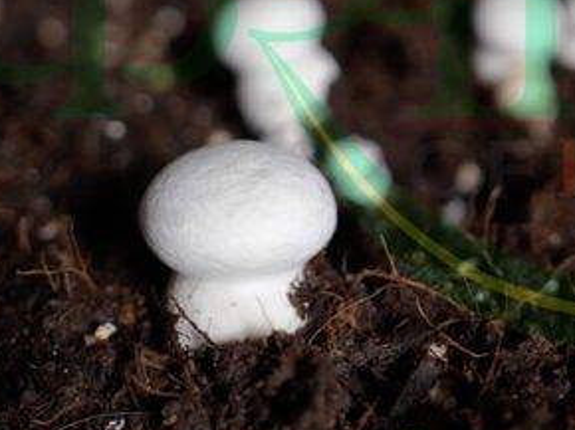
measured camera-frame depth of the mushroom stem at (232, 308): 28.0 centimetres
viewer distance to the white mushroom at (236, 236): 26.2 centimetres
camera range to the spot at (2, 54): 39.9 centimetres
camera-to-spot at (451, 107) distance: 38.1 centimetres
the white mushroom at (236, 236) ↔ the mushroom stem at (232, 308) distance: 2.5 centimetres
